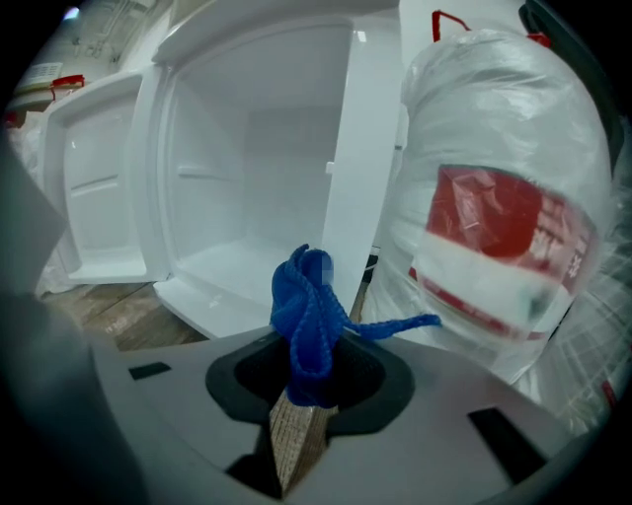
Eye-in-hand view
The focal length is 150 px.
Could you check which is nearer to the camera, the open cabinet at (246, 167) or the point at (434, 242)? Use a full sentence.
Of the open cabinet at (246, 167) and the point at (434, 242), the camera is closer to the point at (434, 242).
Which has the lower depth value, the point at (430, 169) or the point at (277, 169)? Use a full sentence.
Of the point at (430, 169) and the point at (277, 169), the camera is closer to the point at (430, 169).
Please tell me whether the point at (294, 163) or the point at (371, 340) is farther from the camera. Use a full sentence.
Between the point at (294, 163) and the point at (371, 340), the more distant from the lens is the point at (294, 163).
